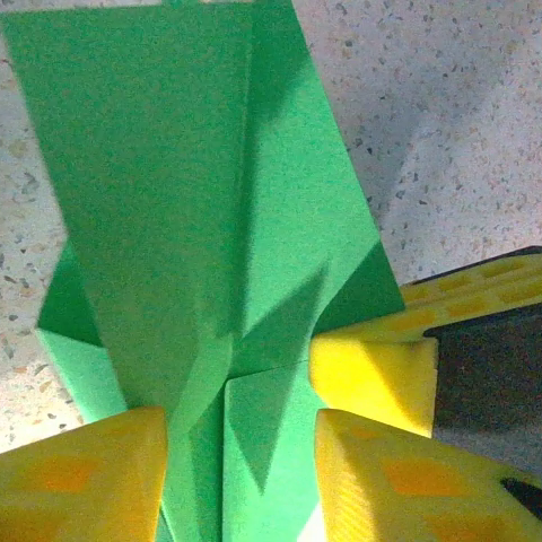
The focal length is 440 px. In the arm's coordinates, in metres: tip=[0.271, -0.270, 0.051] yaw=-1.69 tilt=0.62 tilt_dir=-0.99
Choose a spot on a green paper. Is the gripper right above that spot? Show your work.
Green paper: pixel (272, 405)
Going straight down, the gripper lands at: (198, 396)
Gap right in the picture ≈ 0.023 m
Gap up in the picture ≈ -0.006 m
Picture right, in the arm's axes = (cos(yaw), sin(yaw)) = (cos(-1.69), sin(-1.69)) = (-0.119, -0.993)
Picture up, in the arm's axes = (-sin(yaw), cos(yaw)) = (0.993, -0.119)
Move = gap right * picture right + gap up * picture up = 0.023 * (-0.119, -0.993) + (-0.006) * (0.993, -0.119) = (-0.009, -0.022) m
New position = tip + move = (0.271, -0.270) + (-0.009, -0.022) = (0.262, -0.292) m
Distance to move = sqrt((-0.009)^2 + (-0.022)^2) = 0.024 m
Lined up (within 0.02 m)? 0.024 >= 0.02, so no
